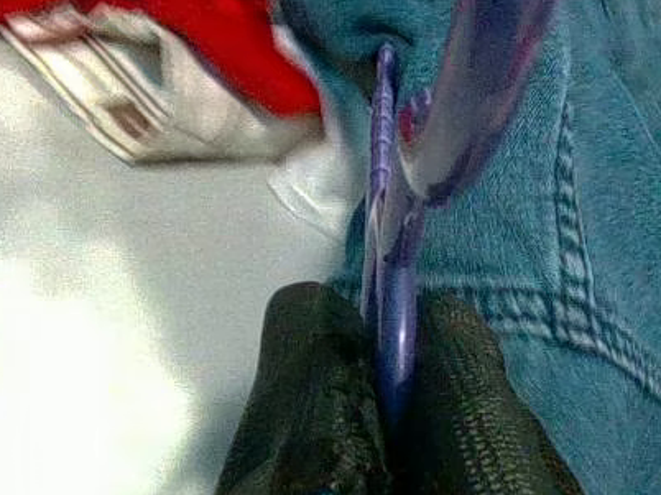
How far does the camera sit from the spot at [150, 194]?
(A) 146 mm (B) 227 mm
(B) 227 mm
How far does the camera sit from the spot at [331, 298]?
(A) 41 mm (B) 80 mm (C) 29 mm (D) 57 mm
(B) 80 mm
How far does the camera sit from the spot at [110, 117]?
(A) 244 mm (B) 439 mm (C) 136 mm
(A) 244 mm
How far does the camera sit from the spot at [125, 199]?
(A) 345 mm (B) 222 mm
(B) 222 mm
